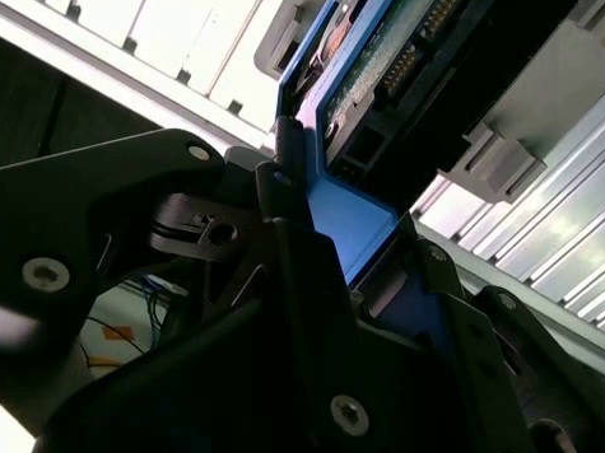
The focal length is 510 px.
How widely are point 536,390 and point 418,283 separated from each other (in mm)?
32

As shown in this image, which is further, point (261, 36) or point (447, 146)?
point (261, 36)

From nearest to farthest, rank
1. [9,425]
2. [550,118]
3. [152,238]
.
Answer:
1. [9,425]
2. [152,238]
3. [550,118]

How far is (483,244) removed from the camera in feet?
1.32

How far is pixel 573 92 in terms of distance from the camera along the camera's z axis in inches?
12.89

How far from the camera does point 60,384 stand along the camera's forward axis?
0.07m

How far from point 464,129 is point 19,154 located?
141.2 centimetres

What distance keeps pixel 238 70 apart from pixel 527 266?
27.6 cm

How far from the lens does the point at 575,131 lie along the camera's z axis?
34.8 centimetres

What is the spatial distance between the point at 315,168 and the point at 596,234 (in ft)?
1.13

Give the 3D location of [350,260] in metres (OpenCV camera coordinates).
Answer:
(0.013, 0.009, 0.142)

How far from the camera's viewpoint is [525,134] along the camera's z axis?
34.3cm

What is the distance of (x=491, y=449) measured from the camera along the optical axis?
0.07m

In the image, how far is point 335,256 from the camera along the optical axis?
0.10 m

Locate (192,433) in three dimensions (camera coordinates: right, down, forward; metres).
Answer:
(-0.013, 0.025, 0.062)

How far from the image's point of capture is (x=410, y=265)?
4.93 inches

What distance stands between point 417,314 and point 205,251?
0.05 metres

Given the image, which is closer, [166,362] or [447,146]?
[166,362]

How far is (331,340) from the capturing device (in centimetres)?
7.7

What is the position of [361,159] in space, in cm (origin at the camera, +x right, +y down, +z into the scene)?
(1.5, -1.7, 13.0)

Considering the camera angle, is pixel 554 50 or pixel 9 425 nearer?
pixel 9 425

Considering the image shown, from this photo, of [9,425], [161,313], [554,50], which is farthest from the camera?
[161,313]

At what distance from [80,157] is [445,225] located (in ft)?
1.11
